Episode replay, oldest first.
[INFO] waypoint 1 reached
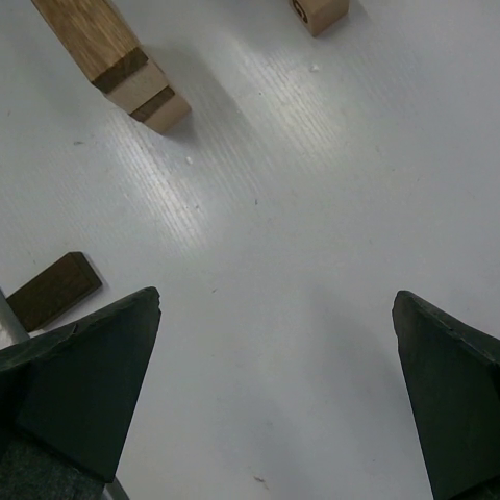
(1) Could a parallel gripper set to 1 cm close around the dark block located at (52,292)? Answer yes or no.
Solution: no
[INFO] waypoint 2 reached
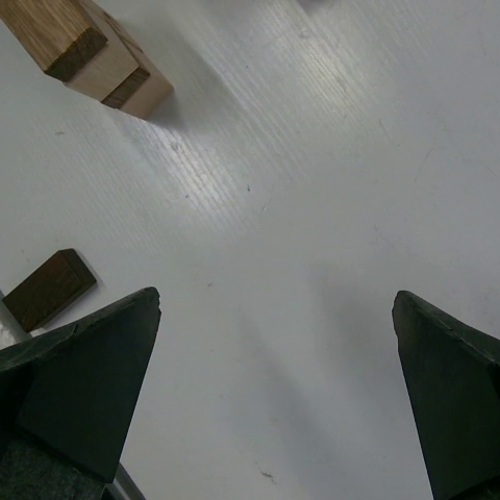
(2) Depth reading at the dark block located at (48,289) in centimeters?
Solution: ~27.5 cm
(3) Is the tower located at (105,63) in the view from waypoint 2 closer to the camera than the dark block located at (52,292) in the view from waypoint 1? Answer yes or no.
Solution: yes
